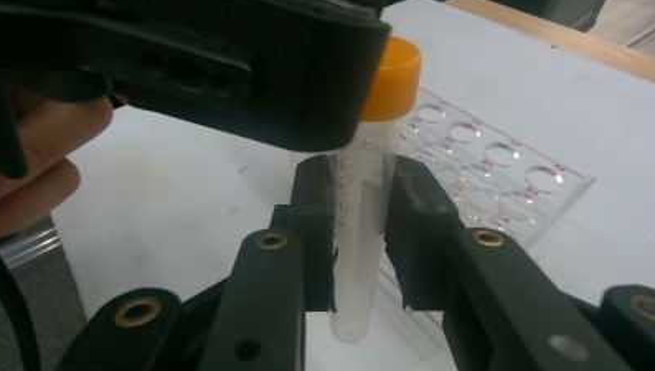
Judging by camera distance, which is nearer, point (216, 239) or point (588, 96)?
point (216, 239)

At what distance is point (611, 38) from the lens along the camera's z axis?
1818 mm

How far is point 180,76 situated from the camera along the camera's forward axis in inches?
2.22

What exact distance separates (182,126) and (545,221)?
28.9 cm

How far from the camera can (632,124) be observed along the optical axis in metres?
0.299

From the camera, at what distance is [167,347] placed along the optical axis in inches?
2.14

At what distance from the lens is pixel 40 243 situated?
1096 millimetres

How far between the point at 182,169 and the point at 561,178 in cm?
25.6

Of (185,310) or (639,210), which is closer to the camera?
(185,310)

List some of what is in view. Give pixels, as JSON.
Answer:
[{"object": "orange cap", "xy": [395, 81]}]

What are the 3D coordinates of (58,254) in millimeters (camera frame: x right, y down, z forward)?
(-801, 207, 1066)

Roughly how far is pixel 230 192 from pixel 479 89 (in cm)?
25.0

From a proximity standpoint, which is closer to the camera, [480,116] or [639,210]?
[639,210]

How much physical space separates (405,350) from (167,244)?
6.40 inches

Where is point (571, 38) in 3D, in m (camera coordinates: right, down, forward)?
(0.304, -0.183, 0.440)

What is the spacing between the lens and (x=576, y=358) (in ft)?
0.153

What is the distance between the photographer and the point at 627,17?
1.979m

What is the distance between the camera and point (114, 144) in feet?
1.014
